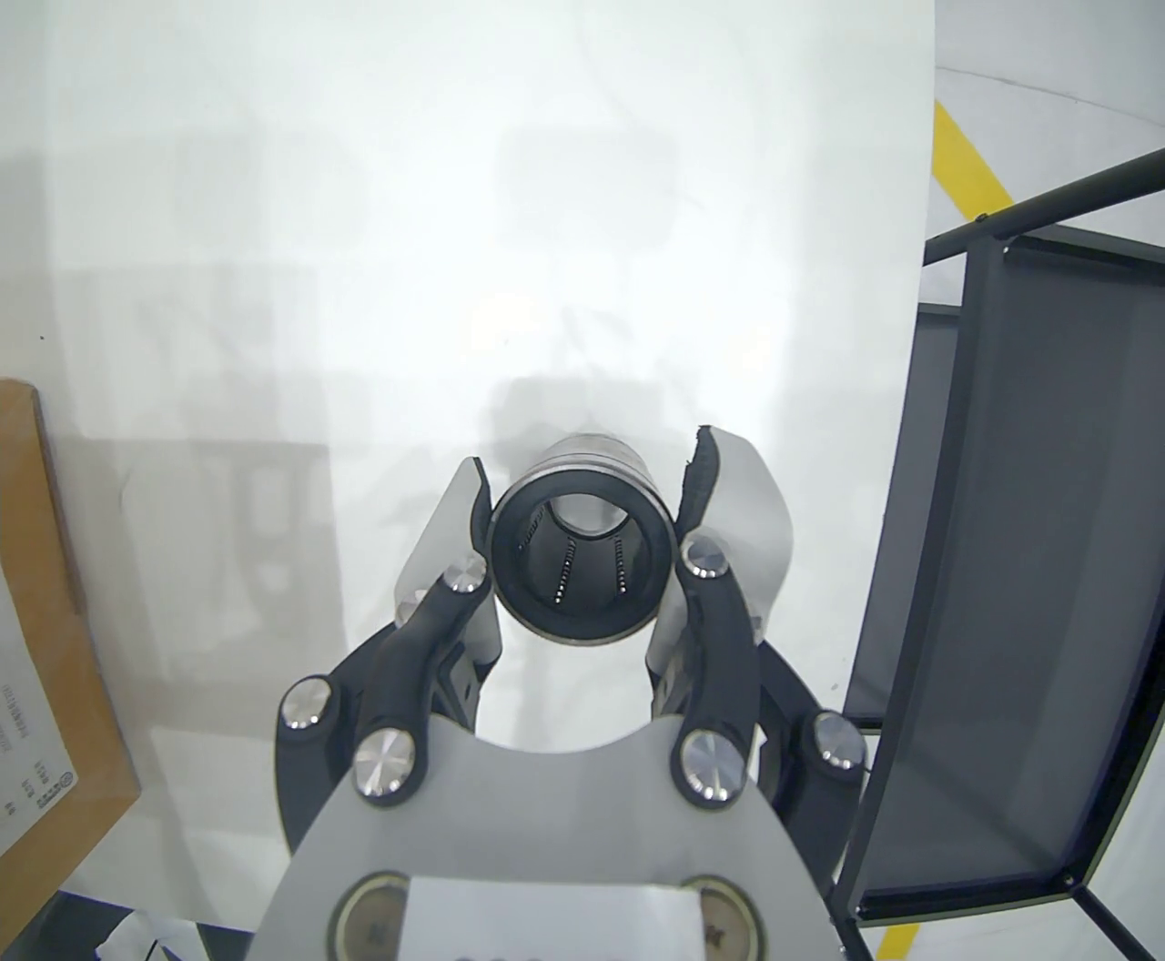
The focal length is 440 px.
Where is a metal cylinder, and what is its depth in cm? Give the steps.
Location: (608, 575)
Opposite edges: (537, 459), (623, 636)
Span in pixels = sqrt((623 - 537)^2 + (636 - 459)^2) = 197 px
Physical span ≈ 4.9 cm
Distance from the camera = focal length * physical span / span in pixels = 440 * 4.9 / 197 = 10.9 cm
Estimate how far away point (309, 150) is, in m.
0.16
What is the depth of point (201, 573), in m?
0.20
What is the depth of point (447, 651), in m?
0.08
